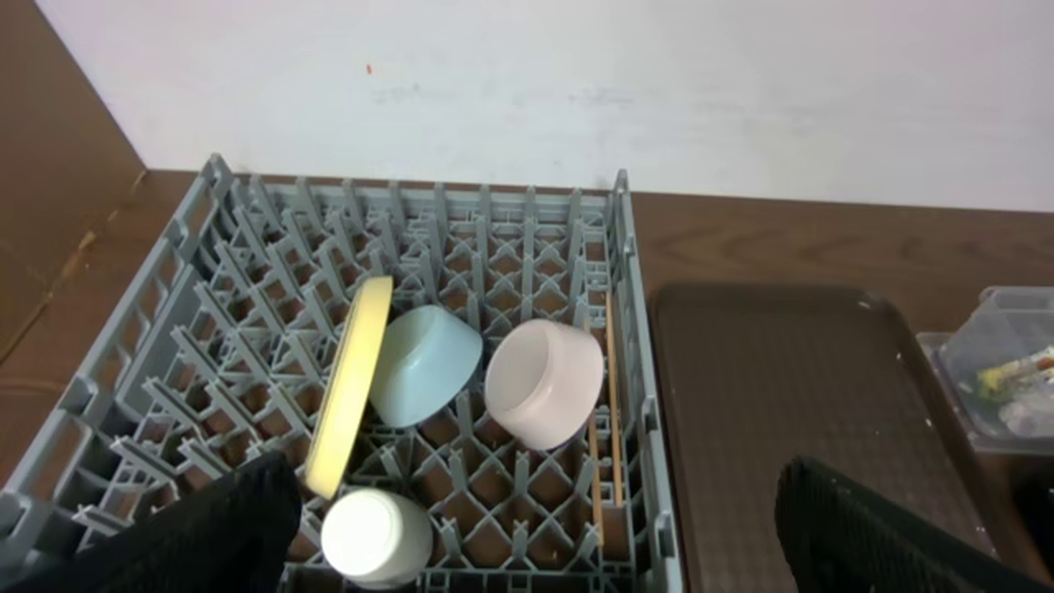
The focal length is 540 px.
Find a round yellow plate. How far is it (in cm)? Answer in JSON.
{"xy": [346, 397], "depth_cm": 35.9}
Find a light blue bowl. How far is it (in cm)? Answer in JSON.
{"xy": [433, 346], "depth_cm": 45.2}
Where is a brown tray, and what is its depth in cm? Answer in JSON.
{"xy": [796, 378], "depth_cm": 57.7}
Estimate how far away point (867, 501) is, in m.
0.072
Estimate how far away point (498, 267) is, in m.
0.650
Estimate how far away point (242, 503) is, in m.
0.081
